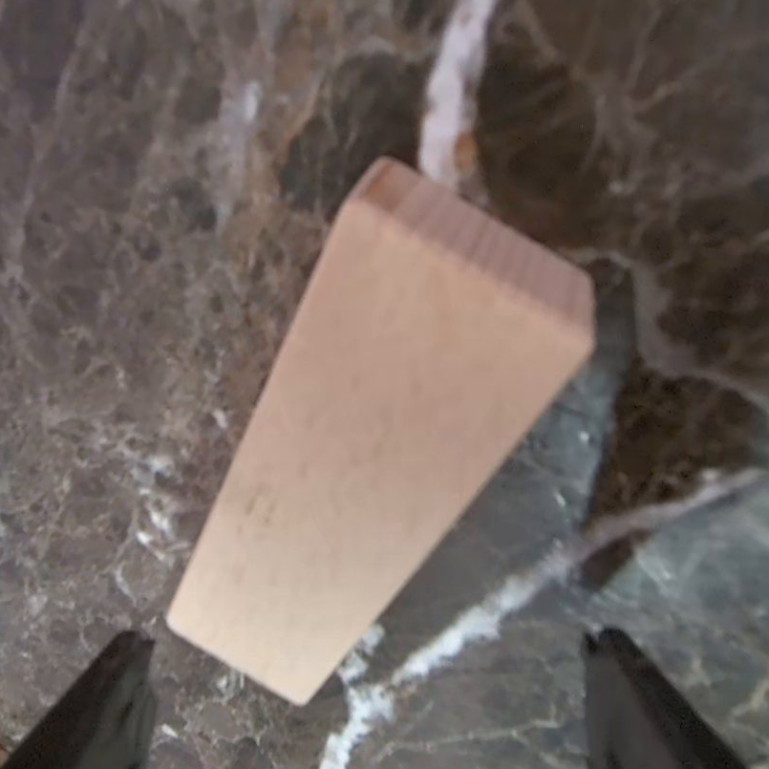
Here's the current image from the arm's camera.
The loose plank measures 0.028 meters across.
